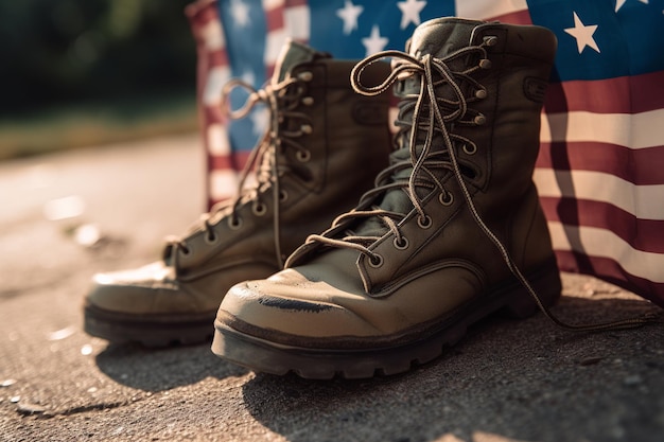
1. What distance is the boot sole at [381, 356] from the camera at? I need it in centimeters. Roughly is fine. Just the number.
86
